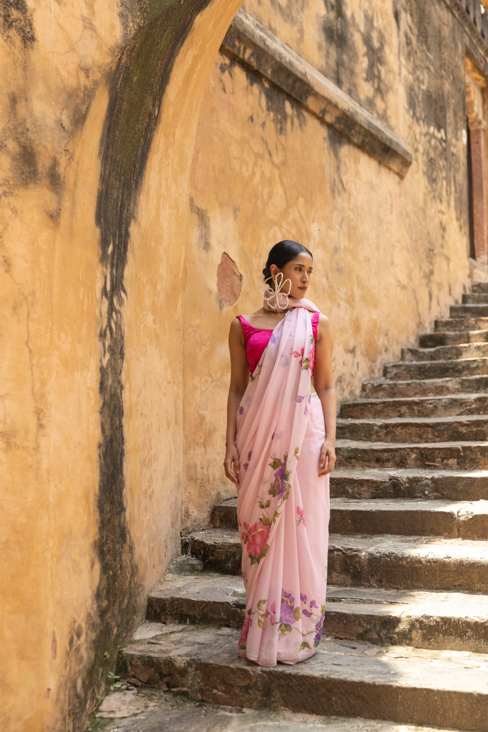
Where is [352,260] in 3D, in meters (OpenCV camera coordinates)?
(1.00, -0.97, 5.82)

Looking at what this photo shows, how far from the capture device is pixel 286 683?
232 centimetres

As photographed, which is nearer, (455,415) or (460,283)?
(455,415)

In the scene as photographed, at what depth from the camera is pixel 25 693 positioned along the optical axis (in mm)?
2021

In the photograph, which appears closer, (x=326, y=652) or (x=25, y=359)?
(x=25, y=359)

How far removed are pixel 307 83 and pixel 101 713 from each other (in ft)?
14.8

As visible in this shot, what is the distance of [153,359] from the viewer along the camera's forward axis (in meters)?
3.17

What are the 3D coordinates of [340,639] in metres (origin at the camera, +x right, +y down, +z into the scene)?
(0.40, 1.14, 2.64)

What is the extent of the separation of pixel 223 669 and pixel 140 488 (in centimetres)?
88

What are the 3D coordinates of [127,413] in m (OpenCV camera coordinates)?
(-0.52, 0.21, 2.83)

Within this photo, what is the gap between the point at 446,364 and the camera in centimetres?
543

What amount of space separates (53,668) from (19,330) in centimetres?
115

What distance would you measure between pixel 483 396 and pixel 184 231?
2.44 m

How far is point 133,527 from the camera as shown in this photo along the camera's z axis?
285 cm

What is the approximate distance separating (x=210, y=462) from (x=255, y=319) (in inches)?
53.4

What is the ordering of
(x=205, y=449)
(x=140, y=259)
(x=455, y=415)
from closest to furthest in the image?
(x=140, y=259), (x=205, y=449), (x=455, y=415)

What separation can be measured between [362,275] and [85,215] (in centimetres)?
395

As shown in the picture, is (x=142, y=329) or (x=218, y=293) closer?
(x=142, y=329)

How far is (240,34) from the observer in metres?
4.16

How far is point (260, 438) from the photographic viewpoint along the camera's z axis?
2.50m

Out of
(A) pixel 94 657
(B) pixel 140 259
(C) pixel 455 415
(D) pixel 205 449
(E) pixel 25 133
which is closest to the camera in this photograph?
(E) pixel 25 133

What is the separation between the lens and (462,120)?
8688 millimetres

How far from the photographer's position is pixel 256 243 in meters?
4.41
